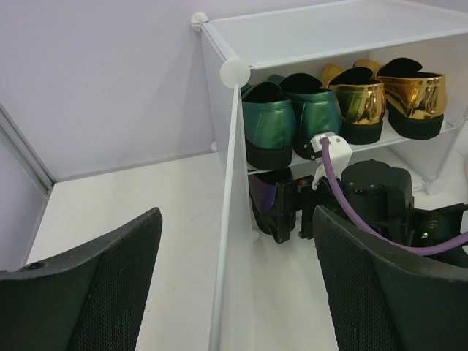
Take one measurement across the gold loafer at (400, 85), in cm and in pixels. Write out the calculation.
Actual span ≈ 13.9 cm
Edge pixels: (400, 58), (400, 134)
Span in pixels = 134 − 58 = 76 px
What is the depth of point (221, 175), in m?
0.698
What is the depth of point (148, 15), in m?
0.555
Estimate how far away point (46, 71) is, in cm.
57.9
